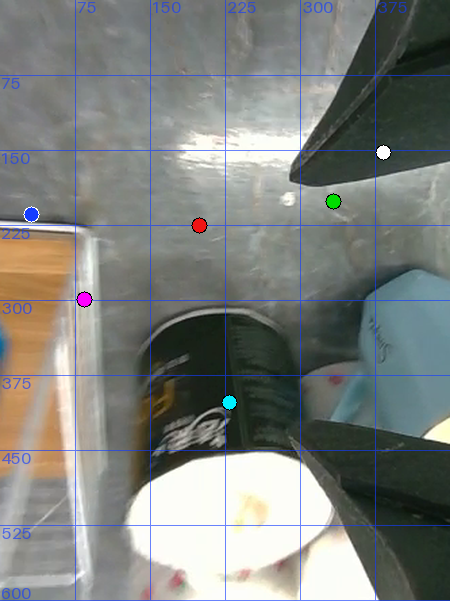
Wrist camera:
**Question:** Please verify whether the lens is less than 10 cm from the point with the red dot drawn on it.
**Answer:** no

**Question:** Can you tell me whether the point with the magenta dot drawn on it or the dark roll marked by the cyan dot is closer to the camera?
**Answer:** the dark roll marked by the cyan dot

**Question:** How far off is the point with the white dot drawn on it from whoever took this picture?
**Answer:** roughly 11.8 cm

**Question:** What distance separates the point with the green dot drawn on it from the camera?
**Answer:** roughly 27.2 cm

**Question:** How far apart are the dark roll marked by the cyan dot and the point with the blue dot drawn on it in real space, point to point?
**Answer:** roughly 13.5 cm

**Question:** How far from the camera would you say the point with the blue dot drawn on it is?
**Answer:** roughly 26.4 cm

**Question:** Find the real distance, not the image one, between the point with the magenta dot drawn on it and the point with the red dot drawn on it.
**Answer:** roughly 7.7 cm

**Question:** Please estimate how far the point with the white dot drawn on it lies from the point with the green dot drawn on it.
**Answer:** roughly 15.7 cm

